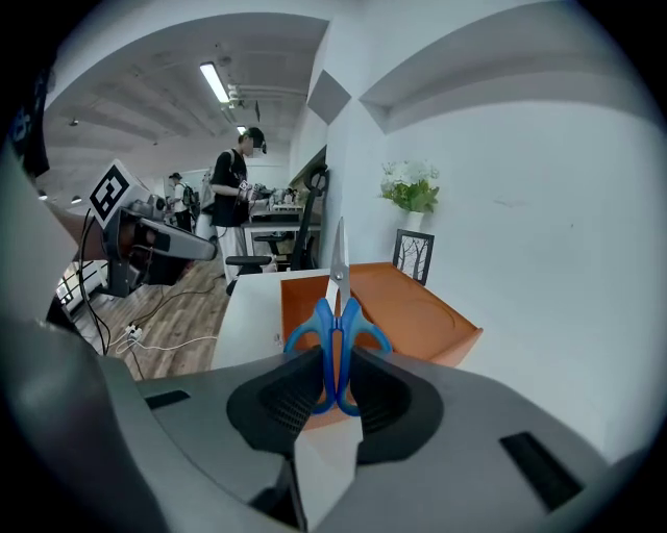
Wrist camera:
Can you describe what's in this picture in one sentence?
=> A gripper holds a pair of blue-handled scissors over an open orange box on a white table, with a vase of flowers and a picture frame nearby and people standing in the room behind.
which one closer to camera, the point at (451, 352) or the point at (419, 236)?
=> The point at (451, 352).
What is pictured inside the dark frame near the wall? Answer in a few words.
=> Dark, bare tree branches
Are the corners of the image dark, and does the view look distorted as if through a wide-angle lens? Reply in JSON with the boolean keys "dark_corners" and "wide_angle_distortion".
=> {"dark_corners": true, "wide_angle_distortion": true}
